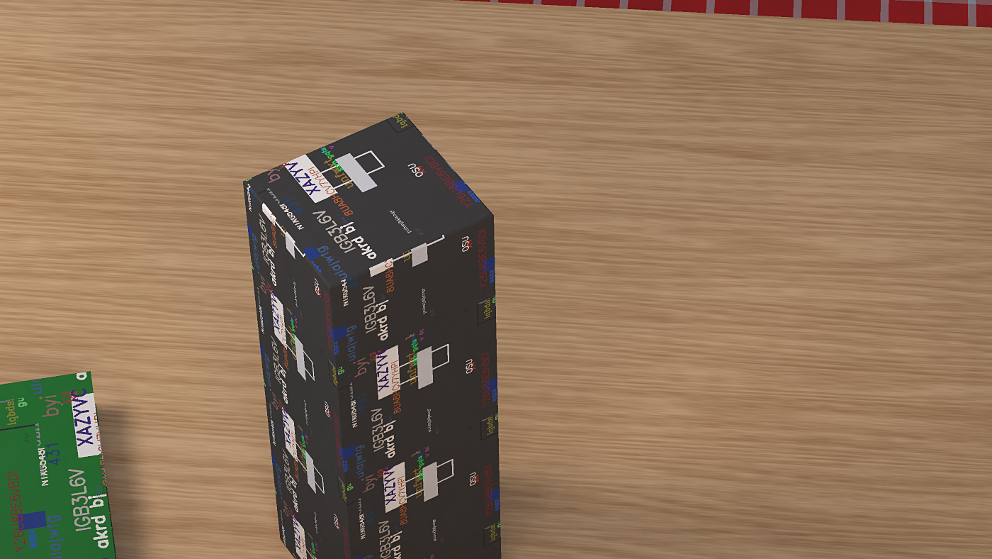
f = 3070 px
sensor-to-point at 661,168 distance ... 152 cm
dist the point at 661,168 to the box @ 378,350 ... 36 cm
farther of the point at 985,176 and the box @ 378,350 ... the point at 985,176
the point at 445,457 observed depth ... 127 cm
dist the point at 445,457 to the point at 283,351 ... 8 cm
